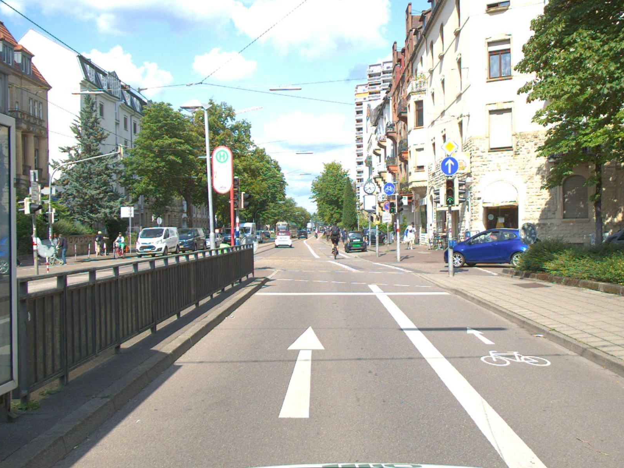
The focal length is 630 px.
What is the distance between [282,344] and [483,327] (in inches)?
137

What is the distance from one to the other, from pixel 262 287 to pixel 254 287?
1.29 m

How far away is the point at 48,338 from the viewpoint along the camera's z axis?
5.28m

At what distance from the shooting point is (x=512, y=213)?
38.9m

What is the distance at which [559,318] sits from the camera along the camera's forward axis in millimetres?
10007

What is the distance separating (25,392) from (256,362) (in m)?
2.80

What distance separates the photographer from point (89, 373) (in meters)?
6.10

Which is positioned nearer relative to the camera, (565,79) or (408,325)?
(408,325)

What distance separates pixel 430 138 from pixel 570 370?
40583 mm

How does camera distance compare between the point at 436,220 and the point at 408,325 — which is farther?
the point at 436,220

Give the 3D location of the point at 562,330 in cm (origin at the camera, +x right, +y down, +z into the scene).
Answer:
(360, 132, 889)

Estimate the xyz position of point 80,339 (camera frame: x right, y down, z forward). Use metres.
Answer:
(-2.13, 0.92, 5.90)

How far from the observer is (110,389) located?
5.54m

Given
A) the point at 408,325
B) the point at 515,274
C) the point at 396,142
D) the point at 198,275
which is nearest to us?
the point at 408,325

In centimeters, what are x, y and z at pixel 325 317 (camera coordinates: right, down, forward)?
(23, 137, 1086)

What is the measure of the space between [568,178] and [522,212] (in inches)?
108

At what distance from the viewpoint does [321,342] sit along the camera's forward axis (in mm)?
8544

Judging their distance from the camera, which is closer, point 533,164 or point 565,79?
point 565,79

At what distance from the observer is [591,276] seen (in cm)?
1428

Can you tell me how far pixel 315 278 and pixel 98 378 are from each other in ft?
46.3

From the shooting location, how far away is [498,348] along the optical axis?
8.13 meters

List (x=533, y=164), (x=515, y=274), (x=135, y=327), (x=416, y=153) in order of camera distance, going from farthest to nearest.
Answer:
(x=416, y=153) > (x=533, y=164) > (x=515, y=274) > (x=135, y=327)

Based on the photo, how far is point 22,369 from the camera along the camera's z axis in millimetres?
4682
